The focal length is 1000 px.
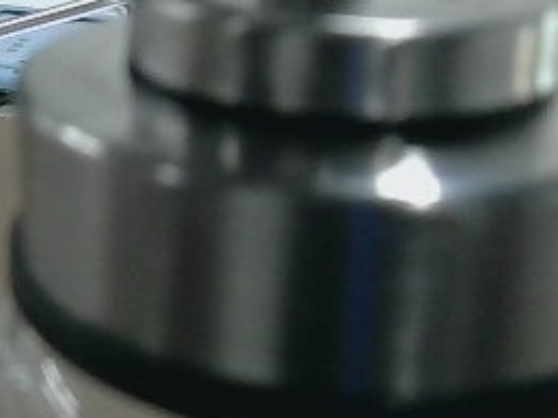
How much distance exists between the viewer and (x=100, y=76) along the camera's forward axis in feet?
1.293

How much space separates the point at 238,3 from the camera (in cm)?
35.4

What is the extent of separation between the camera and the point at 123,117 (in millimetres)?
341

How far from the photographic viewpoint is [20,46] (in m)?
0.957
